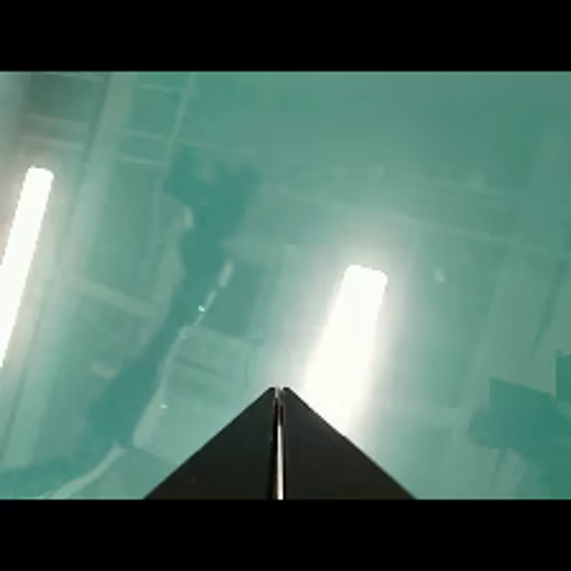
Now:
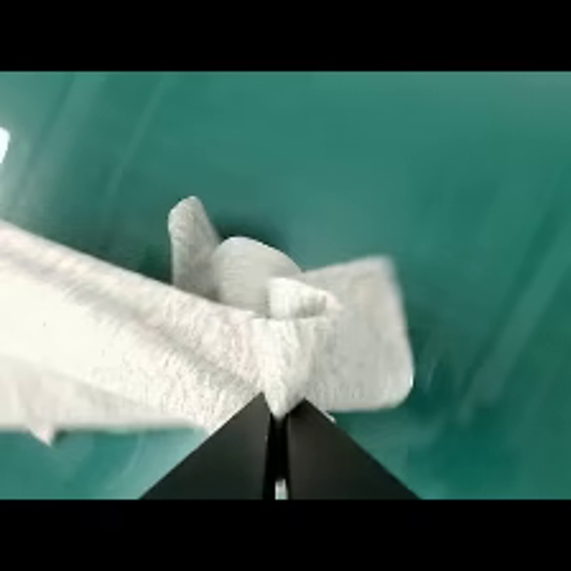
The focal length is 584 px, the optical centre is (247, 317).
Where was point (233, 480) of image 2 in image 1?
on the gripper
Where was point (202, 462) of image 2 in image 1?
on the gripper
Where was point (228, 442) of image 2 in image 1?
on the gripper
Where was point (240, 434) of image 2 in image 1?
on the gripper
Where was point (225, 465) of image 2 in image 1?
on the gripper
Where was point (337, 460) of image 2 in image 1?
on the gripper
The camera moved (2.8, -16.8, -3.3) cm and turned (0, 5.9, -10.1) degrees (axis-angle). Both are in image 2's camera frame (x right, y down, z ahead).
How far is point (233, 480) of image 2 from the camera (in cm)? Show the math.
Same point in image 1: it moves with the camera, so can't triangulate
Estimated depth ≈ 11.1 cm
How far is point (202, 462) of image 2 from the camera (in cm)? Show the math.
Same point in image 1: it moves with the camera, so can't triangulate
Estimated depth ≈ 11.8 cm
